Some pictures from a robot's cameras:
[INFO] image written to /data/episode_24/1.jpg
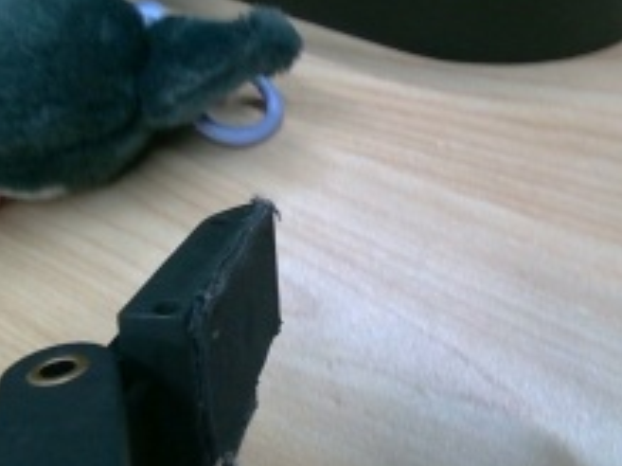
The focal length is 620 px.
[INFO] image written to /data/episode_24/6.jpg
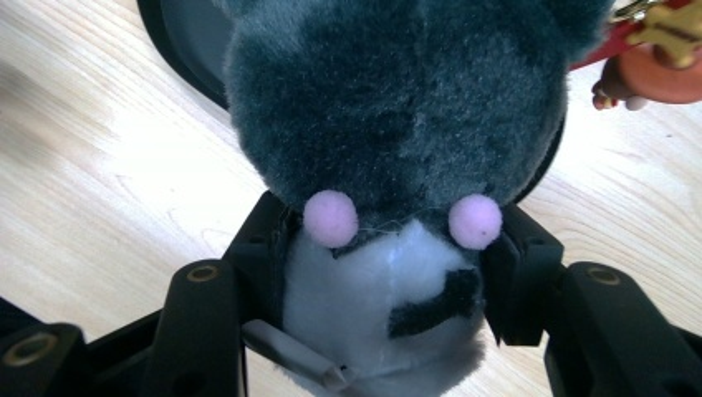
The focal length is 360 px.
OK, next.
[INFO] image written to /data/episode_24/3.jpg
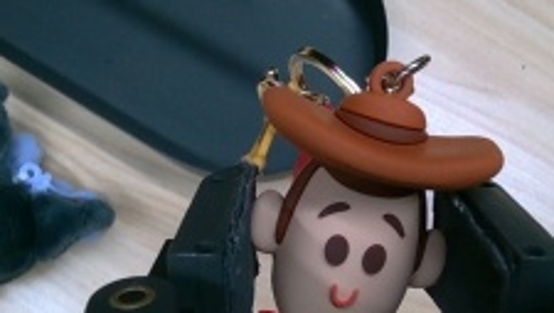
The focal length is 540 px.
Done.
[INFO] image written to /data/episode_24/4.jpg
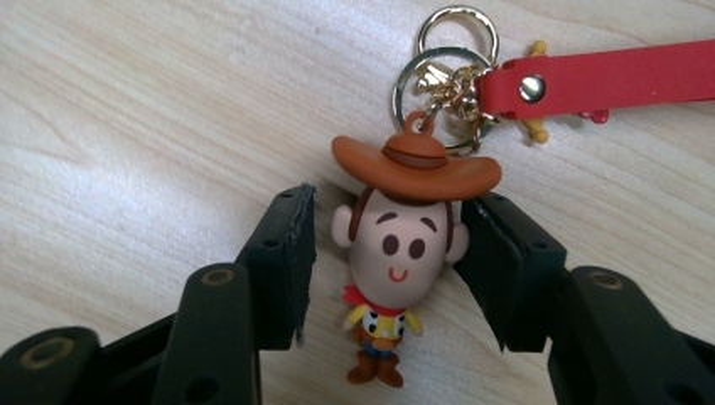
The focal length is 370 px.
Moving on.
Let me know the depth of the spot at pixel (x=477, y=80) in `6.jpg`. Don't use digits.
six centimetres
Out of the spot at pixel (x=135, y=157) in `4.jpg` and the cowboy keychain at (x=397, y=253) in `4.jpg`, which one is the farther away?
the spot at pixel (x=135, y=157) in `4.jpg`
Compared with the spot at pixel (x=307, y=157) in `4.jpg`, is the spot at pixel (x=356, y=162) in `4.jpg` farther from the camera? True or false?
false
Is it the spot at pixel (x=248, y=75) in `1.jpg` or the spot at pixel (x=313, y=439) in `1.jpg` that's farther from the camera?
the spot at pixel (x=248, y=75) in `1.jpg`
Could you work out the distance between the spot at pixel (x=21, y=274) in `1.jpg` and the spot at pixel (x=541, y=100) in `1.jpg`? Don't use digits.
fifteen centimetres
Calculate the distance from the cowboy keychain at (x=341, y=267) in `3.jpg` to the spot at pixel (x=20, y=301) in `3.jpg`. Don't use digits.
twenty-five centimetres
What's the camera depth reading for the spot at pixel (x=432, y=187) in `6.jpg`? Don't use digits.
seven centimetres
